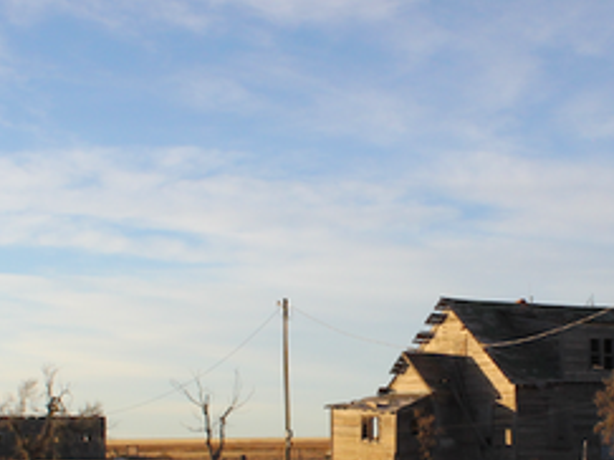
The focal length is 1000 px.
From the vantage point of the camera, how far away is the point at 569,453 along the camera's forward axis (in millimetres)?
39758

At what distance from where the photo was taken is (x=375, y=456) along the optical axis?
40.9m

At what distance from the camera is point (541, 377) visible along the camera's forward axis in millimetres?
40591

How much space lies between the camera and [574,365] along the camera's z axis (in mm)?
41853

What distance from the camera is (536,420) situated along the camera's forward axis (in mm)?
39698

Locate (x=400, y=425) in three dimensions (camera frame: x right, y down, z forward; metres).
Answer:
(3.79, 7.93, 39.66)

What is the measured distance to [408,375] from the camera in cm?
4304

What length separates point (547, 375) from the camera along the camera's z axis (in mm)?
41149

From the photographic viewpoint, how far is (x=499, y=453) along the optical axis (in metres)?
40.1

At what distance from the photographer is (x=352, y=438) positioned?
142ft
